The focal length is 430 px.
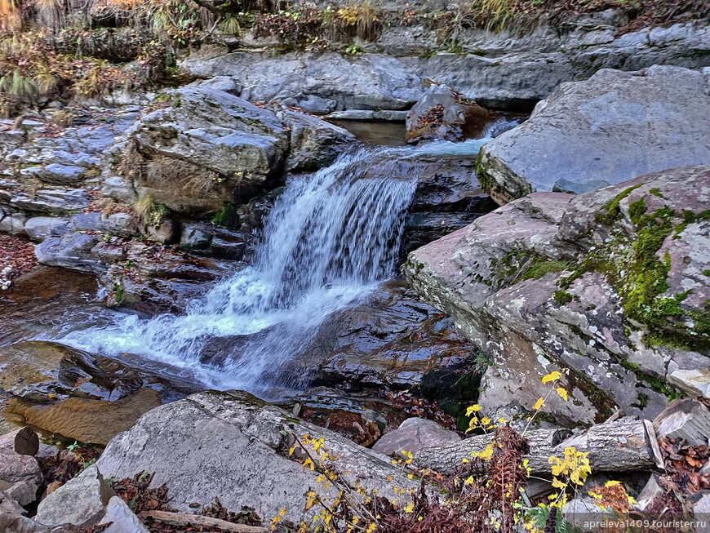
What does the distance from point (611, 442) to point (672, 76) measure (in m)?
6.57

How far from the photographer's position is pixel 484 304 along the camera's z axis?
352 centimetres

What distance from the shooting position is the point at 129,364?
5645 millimetres

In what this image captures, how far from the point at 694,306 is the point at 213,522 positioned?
3080 mm

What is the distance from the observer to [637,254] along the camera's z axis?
2.71 metres

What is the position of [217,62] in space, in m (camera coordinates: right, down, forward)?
(-3.85, -5.71, 11.90)

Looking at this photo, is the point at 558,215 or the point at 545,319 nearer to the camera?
the point at 545,319

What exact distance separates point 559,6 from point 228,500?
1123 centimetres

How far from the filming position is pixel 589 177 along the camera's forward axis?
5199 millimetres

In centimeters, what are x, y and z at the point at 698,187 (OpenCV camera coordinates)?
(222, -51, 275)

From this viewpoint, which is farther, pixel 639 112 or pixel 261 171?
pixel 261 171

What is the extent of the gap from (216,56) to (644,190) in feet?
39.6

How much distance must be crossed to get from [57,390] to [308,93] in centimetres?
881

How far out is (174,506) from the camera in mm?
2834

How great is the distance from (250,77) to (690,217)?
11.2 meters

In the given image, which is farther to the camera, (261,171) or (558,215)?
(261,171)

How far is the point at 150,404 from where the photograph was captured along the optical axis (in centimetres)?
467

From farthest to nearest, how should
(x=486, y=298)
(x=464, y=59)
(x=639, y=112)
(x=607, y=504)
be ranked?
(x=464, y=59), (x=639, y=112), (x=486, y=298), (x=607, y=504)

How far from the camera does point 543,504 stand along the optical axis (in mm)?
1923

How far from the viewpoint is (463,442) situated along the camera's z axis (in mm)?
2836

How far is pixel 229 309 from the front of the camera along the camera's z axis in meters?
6.85

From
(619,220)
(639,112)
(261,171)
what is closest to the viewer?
(619,220)

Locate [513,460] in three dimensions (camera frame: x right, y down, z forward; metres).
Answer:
(0.67, 0.82, 1.80)
